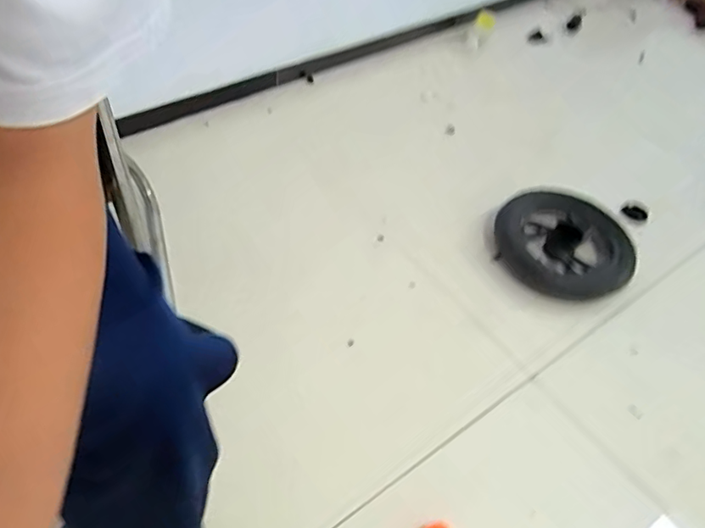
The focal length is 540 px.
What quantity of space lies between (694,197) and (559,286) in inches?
23.66

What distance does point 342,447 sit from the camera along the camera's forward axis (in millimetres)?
1059

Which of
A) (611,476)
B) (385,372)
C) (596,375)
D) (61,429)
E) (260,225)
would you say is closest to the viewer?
(61,429)

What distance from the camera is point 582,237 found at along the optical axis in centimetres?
105.8

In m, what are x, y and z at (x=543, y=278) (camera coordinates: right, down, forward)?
(0.357, 0.027, 1.034)

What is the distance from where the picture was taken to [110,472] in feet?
0.986

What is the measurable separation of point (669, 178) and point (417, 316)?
0.913 meters

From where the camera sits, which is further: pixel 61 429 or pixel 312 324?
pixel 312 324

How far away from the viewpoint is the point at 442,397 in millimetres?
996

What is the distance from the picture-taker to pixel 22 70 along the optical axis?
208 millimetres

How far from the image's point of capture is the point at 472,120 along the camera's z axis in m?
1.360

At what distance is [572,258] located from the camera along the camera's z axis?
1.064 meters

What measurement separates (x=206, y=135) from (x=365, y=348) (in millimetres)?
618

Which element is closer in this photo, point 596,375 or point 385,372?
point 596,375

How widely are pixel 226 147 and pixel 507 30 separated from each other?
3.048 ft

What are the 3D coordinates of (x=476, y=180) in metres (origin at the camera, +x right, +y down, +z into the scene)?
(0.277, -0.188, 1.231)

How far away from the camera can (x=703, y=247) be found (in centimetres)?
135.8

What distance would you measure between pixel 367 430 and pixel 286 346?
242 mm

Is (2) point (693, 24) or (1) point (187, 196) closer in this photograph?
(1) point (187, 196)

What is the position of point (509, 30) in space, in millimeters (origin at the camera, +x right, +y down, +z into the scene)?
(456, -681, 1599)

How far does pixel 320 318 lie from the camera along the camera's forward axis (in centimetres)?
112.8

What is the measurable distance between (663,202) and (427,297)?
82.1 cm

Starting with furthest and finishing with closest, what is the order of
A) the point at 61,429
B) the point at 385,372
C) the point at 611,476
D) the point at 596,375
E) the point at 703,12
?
the point at 703,12 → the point at 385,372 → the point at 596,375 → the point at 611,476 → the point at 61,429
